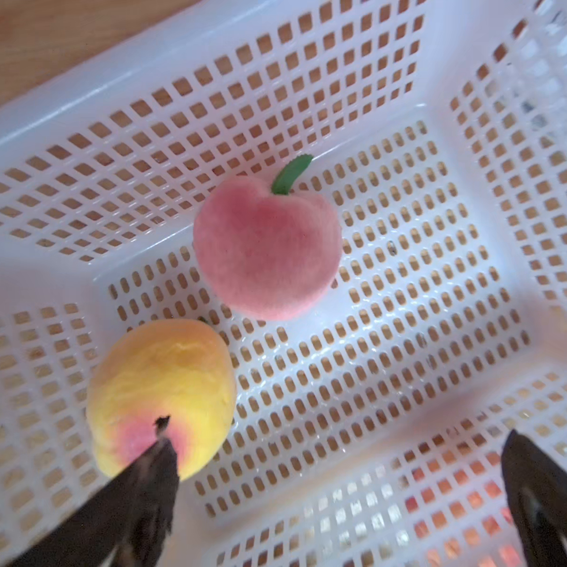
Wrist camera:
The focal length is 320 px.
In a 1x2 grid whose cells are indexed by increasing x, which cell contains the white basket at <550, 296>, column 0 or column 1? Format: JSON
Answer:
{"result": "column 1"}
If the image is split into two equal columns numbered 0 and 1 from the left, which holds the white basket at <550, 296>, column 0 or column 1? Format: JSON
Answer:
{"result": "column 1"}
